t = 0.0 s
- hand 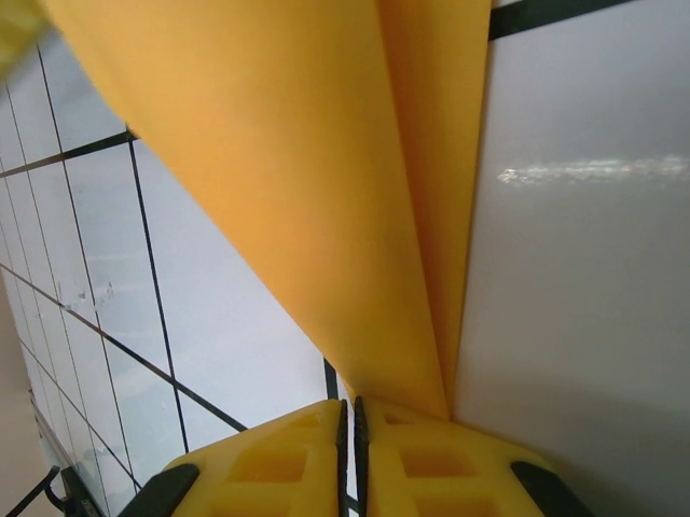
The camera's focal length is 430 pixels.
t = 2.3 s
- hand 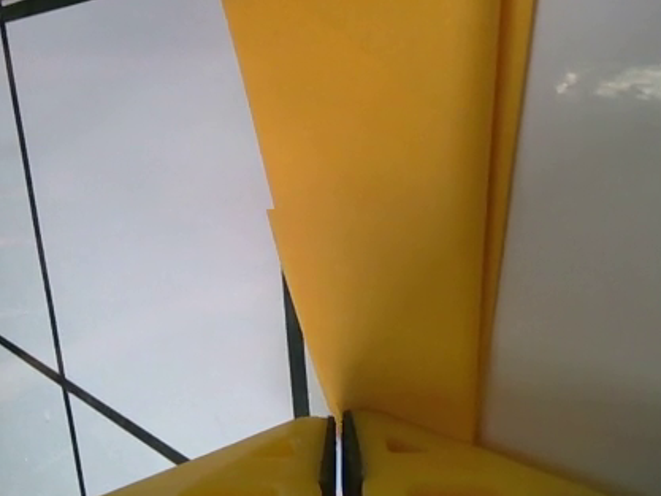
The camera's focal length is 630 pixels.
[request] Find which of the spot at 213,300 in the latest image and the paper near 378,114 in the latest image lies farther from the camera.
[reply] spot at 213,300 in the latest image
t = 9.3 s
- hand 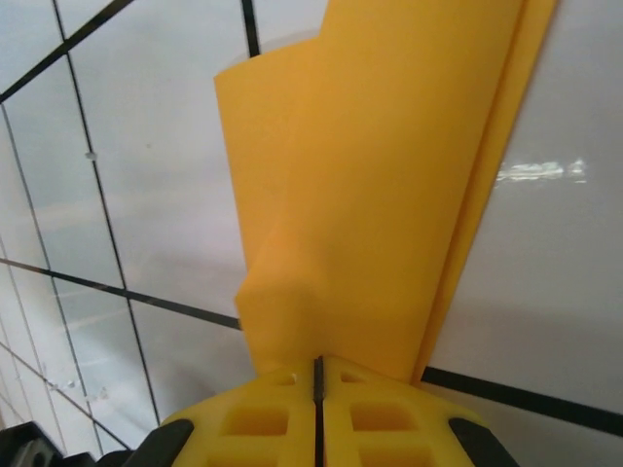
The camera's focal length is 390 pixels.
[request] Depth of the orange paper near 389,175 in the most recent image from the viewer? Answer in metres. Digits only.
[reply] 0.071
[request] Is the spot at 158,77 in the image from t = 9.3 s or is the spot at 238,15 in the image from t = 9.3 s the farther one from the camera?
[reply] spot at 158,77 in the image from t = 9.3 s
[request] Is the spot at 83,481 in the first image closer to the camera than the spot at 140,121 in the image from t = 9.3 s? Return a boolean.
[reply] false
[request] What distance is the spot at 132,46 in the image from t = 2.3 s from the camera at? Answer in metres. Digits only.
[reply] 0.114
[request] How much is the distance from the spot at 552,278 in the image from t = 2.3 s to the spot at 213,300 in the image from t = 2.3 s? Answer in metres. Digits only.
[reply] 0.066
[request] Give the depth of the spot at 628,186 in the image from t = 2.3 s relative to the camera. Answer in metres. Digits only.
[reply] 0.061
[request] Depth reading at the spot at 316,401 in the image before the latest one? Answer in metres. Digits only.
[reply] 0.103
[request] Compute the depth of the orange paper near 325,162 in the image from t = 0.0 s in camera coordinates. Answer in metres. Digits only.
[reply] 0.067
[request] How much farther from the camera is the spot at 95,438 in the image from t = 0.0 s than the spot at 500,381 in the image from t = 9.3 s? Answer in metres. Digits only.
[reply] 0.261
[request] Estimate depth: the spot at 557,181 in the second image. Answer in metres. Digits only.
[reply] 0.066
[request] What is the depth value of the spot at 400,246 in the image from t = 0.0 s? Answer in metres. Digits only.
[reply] 0.071
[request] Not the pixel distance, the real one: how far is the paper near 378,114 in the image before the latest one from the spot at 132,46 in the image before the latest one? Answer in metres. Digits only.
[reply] 0.061
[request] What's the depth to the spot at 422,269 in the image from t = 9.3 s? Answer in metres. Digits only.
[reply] 0.072
